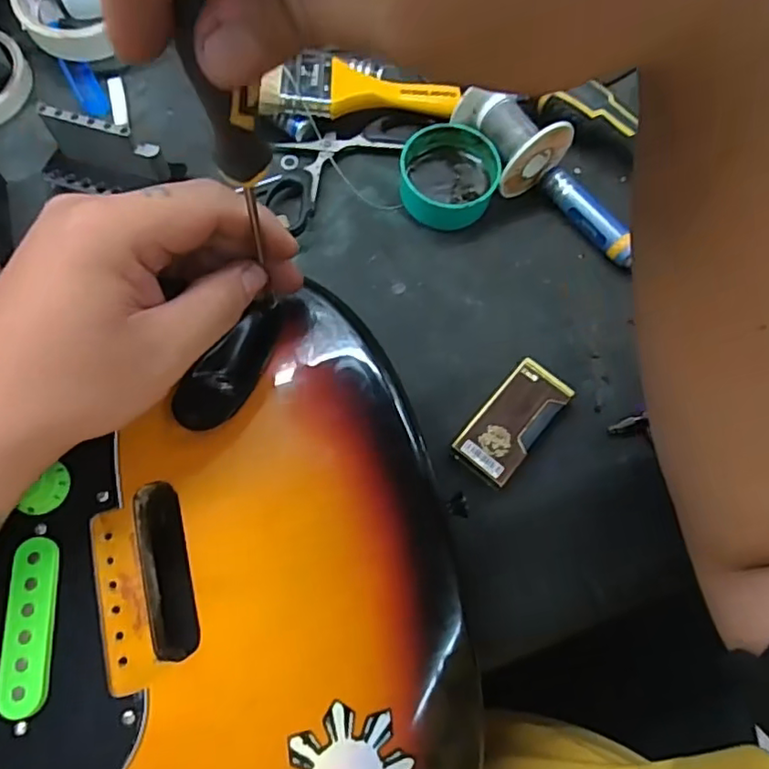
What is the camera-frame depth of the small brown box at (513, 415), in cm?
32.5
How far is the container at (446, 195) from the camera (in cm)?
37.4
